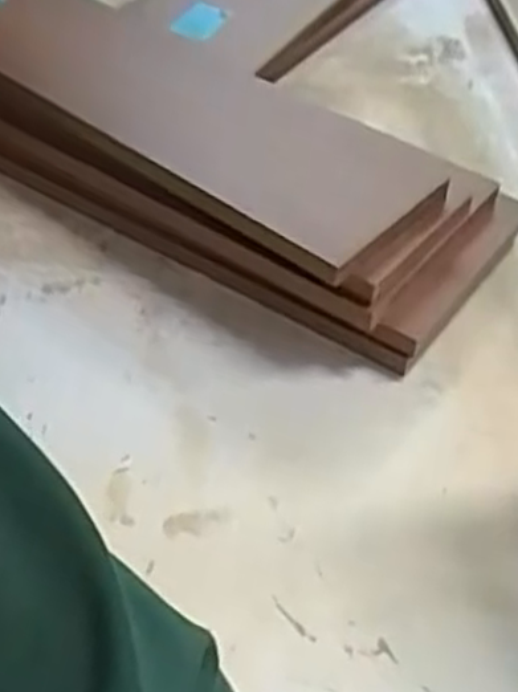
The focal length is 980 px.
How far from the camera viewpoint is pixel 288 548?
0.577 metres

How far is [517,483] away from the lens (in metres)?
0.617

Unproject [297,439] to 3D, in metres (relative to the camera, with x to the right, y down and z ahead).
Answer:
(0.025, 0.061, 0.632)

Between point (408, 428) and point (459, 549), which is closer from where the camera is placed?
point (459, 549)

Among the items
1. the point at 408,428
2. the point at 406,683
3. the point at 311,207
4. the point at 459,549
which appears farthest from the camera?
the point at 311,207

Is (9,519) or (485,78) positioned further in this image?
(485,78)

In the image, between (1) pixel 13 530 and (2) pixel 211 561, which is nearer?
(1) pixel 13 530

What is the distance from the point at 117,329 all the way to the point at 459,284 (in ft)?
0.810

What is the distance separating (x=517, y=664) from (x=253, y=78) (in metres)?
0.503

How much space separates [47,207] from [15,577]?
0.578 m

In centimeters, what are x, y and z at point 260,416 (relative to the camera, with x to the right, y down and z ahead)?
(0.1, 4.7, 64.3)

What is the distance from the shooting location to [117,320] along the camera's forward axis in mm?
713

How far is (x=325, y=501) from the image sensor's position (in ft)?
1.975

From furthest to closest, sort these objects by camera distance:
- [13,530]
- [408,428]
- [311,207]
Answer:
[311,207] > [408,428] > [13,530]

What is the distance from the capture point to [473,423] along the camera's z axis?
653 millimetres

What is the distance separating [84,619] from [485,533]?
1.186 ft

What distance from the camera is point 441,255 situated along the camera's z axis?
0.688m

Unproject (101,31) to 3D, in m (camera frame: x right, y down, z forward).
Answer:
(-0.130, -0.260, 0.814)

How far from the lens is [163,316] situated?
716 millimetres

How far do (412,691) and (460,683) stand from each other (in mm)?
26

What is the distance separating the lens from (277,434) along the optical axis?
0.634m

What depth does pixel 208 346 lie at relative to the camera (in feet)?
2.286

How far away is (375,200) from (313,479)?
230mm
